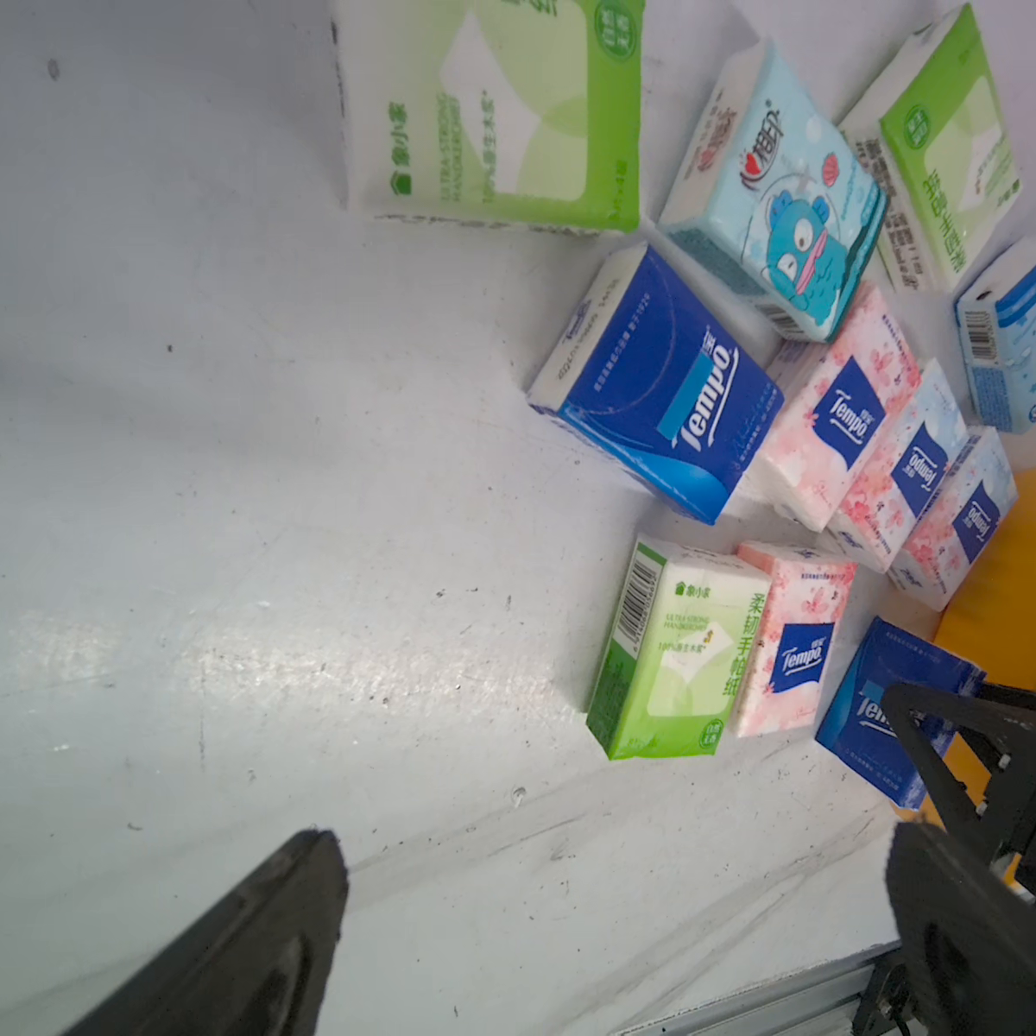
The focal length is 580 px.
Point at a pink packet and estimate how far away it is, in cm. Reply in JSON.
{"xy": [809, 573], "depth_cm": 23.1}
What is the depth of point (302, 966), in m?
0.08
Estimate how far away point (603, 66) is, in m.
0.14
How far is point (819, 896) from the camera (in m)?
0.38
